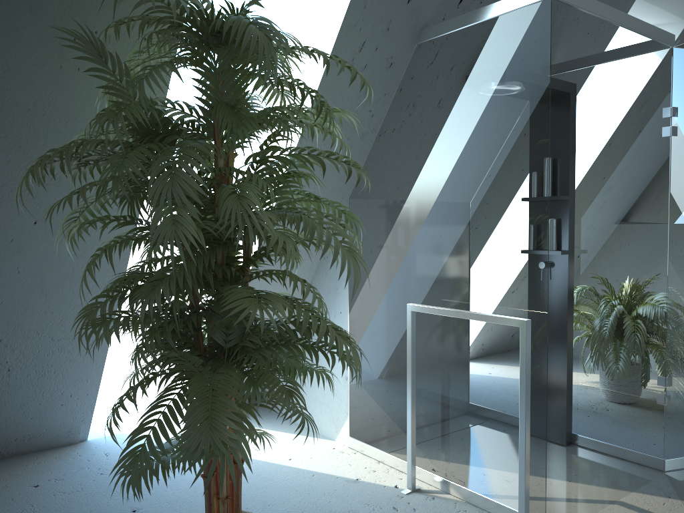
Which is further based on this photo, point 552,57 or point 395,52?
point 552,57

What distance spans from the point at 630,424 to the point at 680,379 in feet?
1.70

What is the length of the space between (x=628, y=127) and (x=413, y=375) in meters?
1.67

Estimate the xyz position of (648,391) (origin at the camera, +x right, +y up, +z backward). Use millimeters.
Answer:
(1532, -675, -2957)

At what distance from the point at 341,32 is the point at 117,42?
0.92m

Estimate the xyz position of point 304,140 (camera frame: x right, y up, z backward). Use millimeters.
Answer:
(-178, 545, -2788)

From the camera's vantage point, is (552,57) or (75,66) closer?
(75,66)

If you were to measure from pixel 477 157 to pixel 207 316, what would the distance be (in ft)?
4.52

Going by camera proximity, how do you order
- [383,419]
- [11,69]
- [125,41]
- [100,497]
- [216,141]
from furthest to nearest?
[383,419] → [100,497] → [125,41] → [11,69] → [216,141]

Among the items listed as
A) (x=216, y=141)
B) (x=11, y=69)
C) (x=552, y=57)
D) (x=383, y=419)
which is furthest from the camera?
(x=552, y=57)

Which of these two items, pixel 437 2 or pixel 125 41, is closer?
pixel 125 41

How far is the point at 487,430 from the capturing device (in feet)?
8.21

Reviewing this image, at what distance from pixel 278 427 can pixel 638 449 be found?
1.98 m

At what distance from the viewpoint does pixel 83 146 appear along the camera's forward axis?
1.59m

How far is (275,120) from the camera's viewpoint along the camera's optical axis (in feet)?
5.60

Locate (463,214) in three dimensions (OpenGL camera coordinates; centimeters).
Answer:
(53, 18, -256)

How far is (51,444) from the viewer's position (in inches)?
128

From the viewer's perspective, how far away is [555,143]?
3251mm

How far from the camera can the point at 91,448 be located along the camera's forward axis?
326 centimetres

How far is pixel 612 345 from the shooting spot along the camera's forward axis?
10.2ft

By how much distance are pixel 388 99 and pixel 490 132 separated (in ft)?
2.12

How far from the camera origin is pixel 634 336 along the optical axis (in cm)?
301

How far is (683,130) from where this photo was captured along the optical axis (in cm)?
261
